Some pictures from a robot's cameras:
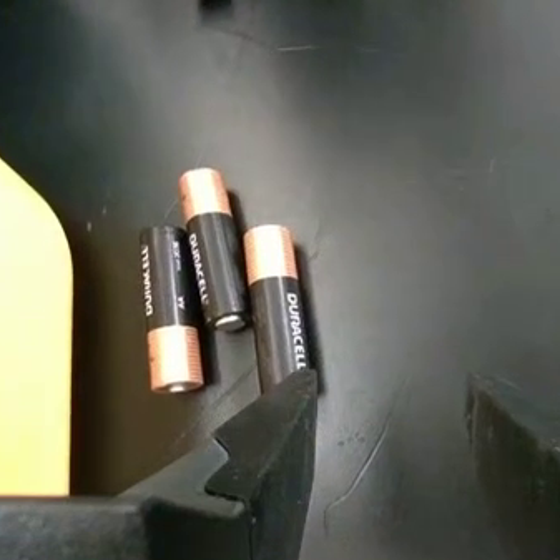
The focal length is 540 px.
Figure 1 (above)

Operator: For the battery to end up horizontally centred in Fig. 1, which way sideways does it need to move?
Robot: right
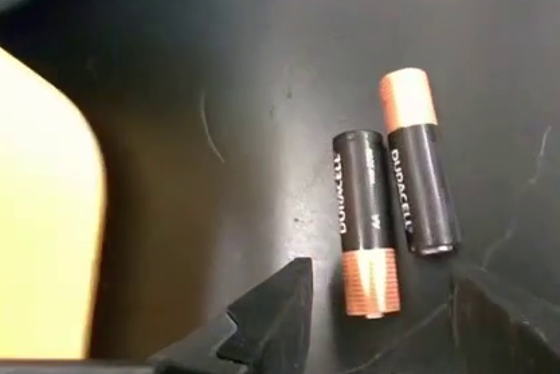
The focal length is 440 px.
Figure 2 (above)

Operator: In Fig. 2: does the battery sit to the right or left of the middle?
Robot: right
